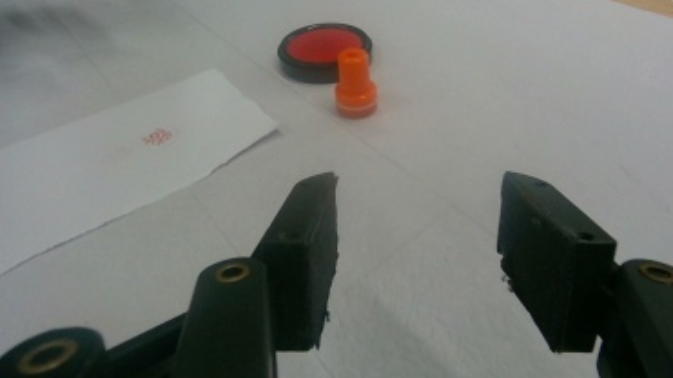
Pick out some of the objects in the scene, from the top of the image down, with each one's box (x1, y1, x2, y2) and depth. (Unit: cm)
- red ink pad: [278, 24, 372, 84]; 28.3 cm
- white paper sheet: [0, 71, 276, 274]; 21.1 cm

